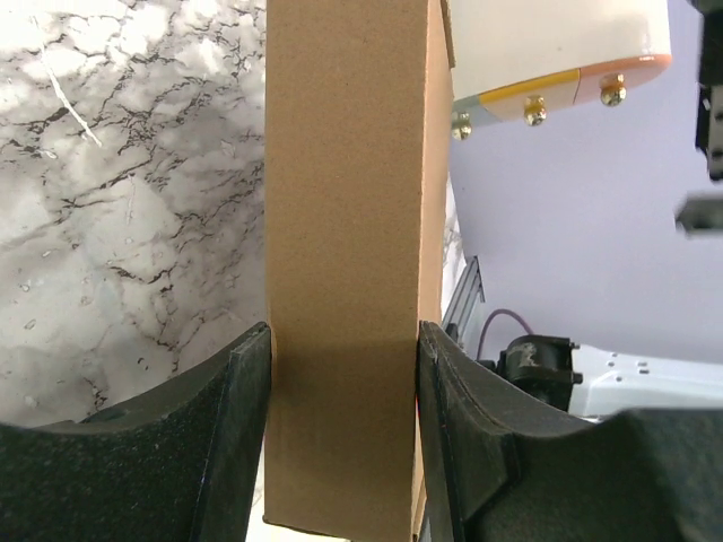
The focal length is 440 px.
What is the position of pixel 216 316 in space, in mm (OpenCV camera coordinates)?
(-71, 19, 211)

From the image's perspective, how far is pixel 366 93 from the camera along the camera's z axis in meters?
0.122

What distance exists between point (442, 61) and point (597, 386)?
1.266 feet

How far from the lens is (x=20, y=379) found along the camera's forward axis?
0.134 m

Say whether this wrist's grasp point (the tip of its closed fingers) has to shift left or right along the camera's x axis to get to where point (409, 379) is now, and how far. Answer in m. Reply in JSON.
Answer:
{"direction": "right", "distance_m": 0.020}

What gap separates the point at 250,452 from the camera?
0.353 ft

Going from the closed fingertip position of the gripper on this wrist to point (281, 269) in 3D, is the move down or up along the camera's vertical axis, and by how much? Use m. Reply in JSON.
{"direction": "up", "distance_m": 0.021}

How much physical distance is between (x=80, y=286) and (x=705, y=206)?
27.6 centimetres

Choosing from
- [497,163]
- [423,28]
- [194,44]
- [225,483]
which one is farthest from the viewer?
[497,163]

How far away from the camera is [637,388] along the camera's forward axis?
430 millimetres

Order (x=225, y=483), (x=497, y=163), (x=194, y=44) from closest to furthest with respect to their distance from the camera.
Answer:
(x=225, y=483) → (x=194, y=44) → (x=497, y=163)

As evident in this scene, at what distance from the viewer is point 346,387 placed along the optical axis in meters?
0.130

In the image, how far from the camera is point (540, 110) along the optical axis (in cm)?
45.5

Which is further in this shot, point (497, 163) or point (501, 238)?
point (501, 238)

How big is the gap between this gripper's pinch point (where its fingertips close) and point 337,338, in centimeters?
2.0

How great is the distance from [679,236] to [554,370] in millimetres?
350

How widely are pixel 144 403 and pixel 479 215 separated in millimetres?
716

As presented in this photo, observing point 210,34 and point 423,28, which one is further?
point 210,34

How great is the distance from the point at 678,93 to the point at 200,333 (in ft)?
2.200

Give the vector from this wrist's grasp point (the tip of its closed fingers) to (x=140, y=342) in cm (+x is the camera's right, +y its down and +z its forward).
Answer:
(-8.1, 0.7, 2.4)

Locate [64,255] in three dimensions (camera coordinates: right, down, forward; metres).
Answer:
(-0.102, -0.007, 0.149)

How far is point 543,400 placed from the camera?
454 millimetres

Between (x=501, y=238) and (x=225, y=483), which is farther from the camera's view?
(x=501, y=238)

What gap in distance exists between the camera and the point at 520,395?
85 millimetres

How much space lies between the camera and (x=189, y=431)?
71 mm

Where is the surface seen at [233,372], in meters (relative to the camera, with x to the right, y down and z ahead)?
(-0.029, 0.021, 0.098)

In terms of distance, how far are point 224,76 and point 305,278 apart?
156 mm
